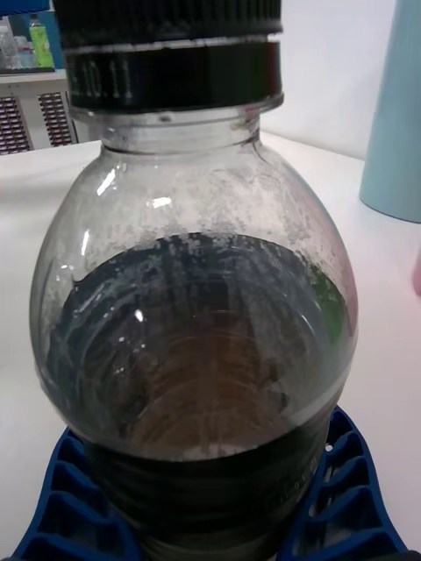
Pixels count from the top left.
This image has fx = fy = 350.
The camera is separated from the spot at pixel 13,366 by 0.228 metres.
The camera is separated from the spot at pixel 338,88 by 0.597 metres.
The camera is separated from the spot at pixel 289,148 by 0.682 metres.
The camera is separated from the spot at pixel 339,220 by 0.395 metres.
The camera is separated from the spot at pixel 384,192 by 0.398 metres.
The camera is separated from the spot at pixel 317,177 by 0.525 metres.
